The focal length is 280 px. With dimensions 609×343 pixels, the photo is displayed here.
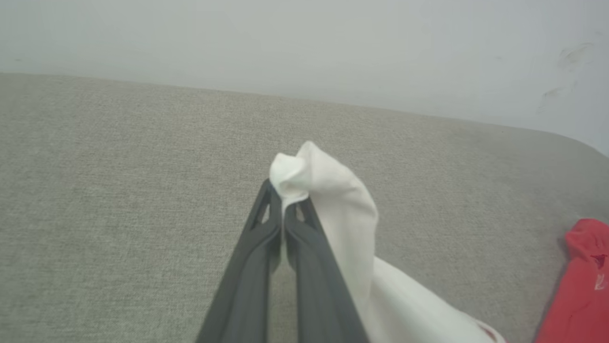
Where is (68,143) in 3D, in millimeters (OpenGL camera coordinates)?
(-207, 25, -237)

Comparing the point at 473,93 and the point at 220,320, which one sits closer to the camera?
the point at 220,320

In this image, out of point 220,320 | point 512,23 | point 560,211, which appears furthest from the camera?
point 512,23

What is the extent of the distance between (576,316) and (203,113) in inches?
15.00

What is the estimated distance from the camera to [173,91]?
0.353 m

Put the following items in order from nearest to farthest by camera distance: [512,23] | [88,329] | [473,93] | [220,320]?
1. [220,320]
2. [88,329]
3. [512,23]
4. [473,93]

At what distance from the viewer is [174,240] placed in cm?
19.0

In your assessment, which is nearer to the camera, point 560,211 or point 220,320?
point 220,320

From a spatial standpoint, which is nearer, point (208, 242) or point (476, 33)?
point (208, 242)

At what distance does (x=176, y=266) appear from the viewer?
0.178 meters

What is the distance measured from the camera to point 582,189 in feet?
1.180

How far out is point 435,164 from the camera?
32.5cm

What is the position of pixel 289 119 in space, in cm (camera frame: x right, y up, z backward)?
(-1.8, 6.4, -34.1)

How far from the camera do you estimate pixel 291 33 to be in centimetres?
50.2

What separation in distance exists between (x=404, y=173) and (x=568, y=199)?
0.698ft

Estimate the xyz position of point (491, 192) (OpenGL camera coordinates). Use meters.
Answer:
(0.201, -0.022, -0.307)

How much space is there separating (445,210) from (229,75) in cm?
44.9

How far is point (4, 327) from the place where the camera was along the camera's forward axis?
134mm

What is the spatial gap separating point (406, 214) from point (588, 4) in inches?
26.43

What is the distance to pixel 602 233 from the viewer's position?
26.3cm

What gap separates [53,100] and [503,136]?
59.2cm

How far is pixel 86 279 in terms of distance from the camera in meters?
0.160

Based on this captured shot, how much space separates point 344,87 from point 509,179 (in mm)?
354
